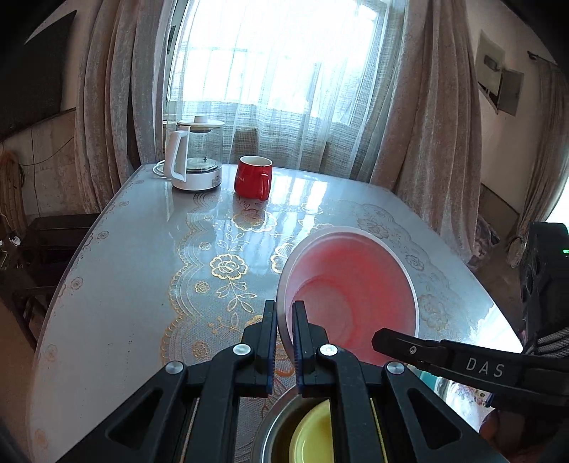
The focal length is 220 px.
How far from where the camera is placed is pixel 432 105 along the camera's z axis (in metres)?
0.648

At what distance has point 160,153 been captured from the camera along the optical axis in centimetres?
77.5

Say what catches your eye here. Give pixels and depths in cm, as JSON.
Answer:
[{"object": "red mug", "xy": [253, 176], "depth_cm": 46.7}, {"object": "table", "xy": [125, 285], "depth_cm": 24.8}, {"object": "metal bowl", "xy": [274, 427], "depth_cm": 12.7}]

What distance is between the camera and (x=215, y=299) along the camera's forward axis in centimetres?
27.4

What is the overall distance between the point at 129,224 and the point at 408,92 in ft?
3.761

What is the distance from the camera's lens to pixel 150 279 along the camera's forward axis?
0.270 meters

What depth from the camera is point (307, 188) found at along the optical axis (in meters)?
0.639

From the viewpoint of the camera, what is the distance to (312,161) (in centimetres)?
100.8

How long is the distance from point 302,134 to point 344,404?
39.26 inches

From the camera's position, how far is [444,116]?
668 mm

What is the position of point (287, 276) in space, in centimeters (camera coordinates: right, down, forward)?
(0.3, 1.6, 12.5)

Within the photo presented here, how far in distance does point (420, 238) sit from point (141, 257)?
691 mm

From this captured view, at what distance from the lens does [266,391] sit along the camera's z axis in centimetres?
6.7

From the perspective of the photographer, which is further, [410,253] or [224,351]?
[410,253]

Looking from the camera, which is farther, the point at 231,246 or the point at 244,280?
the point at 231,246

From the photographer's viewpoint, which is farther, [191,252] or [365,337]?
[191,252]

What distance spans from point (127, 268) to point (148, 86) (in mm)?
756

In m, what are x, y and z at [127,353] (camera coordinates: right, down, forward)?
(-0.175, 0.118, 0.180)
